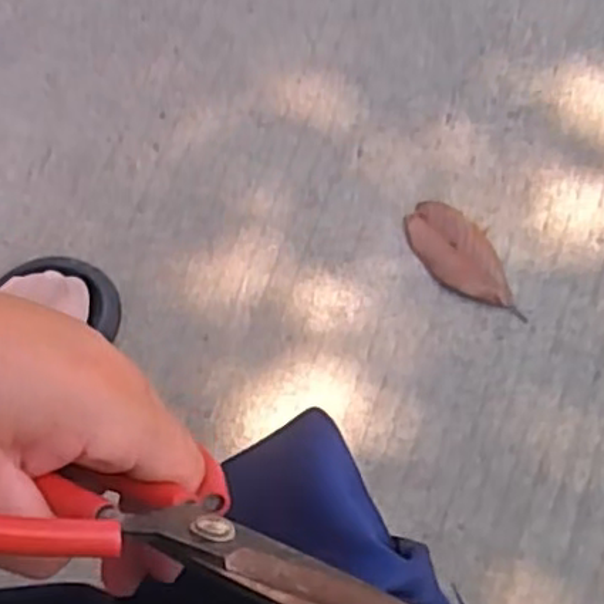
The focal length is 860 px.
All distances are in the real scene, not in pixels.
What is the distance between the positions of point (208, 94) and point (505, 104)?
0.277 meters

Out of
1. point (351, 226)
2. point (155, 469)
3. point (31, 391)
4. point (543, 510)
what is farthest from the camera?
point (351, 226)

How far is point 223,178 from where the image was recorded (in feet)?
2.623

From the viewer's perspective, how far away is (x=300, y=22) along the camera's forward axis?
0.847 m

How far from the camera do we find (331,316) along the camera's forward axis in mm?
769

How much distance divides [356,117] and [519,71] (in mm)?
160

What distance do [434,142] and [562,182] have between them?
121 millimetres

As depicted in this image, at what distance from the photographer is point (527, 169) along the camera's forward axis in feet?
2.625

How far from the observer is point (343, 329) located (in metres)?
0.768

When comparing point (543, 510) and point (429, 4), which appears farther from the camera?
point (429, 4)

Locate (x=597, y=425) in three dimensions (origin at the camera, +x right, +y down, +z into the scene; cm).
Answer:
(25.3, 10.7, 73.8)

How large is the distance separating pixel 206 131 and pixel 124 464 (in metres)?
0.607

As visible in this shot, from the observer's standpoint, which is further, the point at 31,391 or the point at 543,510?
the point at 543,510

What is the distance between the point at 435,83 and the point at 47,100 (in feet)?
1.216

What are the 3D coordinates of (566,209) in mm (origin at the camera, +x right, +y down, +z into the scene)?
(238, -82, 787)

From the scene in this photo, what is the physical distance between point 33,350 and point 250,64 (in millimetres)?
641

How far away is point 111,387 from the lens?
0.766 feet

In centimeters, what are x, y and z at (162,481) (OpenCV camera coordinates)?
(-4.1, 5.3, 25.1)

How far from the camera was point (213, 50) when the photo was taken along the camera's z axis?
83.0cm

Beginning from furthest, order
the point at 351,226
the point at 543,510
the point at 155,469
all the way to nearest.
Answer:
the point at 351,226 > the point at 543,510 > the point at 155,469

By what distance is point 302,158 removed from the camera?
31.60 inches

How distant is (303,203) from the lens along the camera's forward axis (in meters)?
0.792
